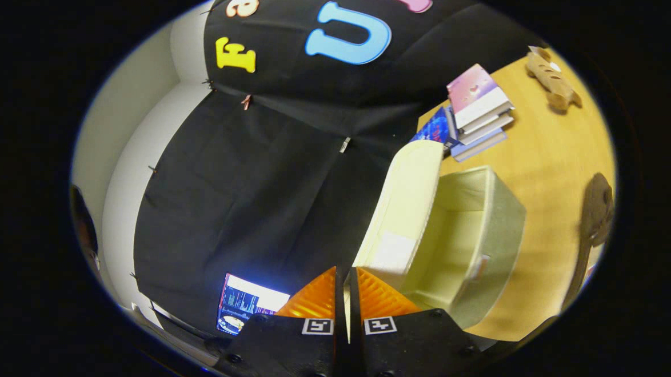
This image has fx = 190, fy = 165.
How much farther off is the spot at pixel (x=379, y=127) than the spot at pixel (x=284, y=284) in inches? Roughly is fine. Approximately 6 inches.
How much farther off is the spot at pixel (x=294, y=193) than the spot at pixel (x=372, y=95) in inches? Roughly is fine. Approximately 7 inches.
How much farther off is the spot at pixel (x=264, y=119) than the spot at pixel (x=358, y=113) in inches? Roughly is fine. Approximately 6 inches.
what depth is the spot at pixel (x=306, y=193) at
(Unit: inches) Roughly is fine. Approximately 39 inches.
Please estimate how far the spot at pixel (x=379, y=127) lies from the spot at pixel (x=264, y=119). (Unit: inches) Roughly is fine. Approximately 30 inches.
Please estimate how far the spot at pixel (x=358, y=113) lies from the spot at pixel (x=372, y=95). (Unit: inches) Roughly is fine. Approximately 7 inches.
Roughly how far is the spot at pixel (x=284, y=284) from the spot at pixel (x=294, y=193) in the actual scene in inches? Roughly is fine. Approximately 22 inches.
